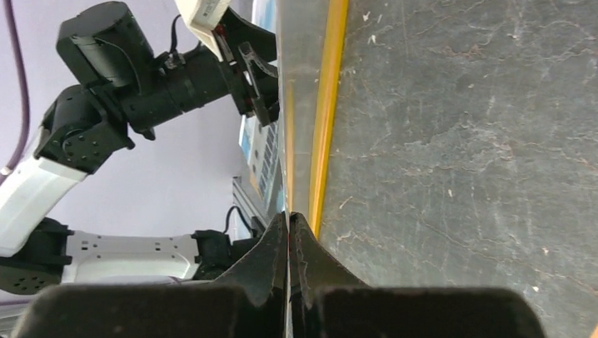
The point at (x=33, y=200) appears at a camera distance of 40.0 centimeters.
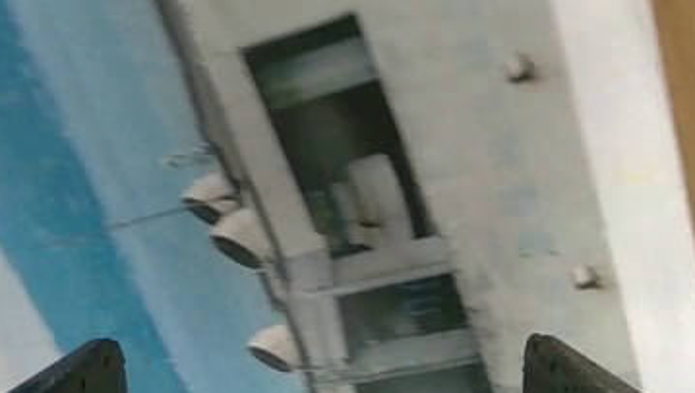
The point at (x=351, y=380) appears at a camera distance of 17.6 centimeters.
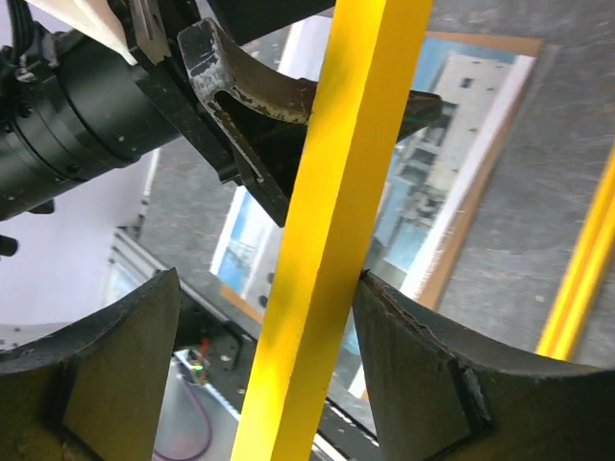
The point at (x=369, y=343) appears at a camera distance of 12.6 centimeters.
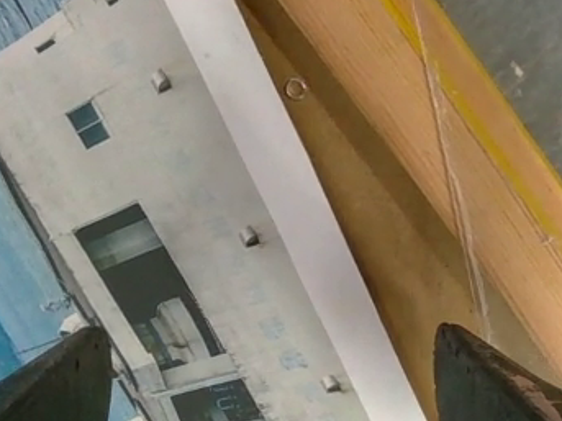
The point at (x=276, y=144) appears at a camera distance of 15.7 centimeters.
